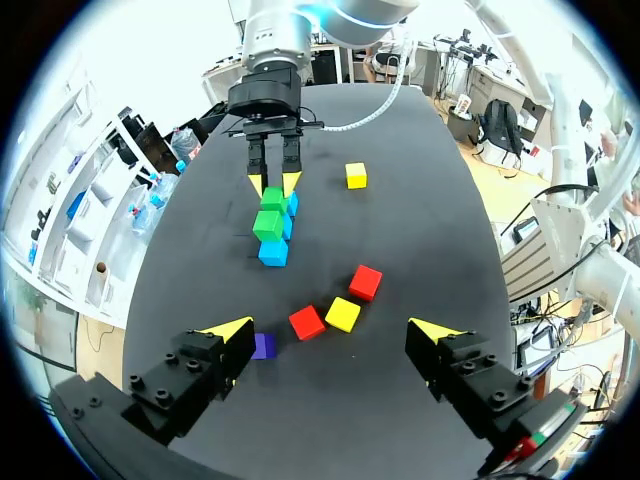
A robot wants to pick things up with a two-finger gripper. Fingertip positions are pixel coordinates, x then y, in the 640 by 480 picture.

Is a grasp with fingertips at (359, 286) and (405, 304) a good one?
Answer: No

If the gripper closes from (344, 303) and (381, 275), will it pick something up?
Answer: No

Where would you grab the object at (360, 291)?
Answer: [[346, 279], [384, 293]]

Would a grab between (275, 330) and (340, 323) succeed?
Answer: No

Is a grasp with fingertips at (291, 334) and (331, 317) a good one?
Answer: No

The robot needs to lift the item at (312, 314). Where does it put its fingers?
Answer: [[301, 304], [319, 346]]

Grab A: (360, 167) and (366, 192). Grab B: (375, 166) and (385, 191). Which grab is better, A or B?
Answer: A

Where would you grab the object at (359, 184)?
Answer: [[340, 180], [370, 178]]

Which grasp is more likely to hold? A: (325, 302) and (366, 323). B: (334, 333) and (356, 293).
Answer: A

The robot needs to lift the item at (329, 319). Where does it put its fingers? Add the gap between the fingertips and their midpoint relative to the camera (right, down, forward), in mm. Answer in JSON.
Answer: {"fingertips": [[326, 307], [363, 321]], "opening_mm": 48, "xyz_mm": [18, 84, 242]}

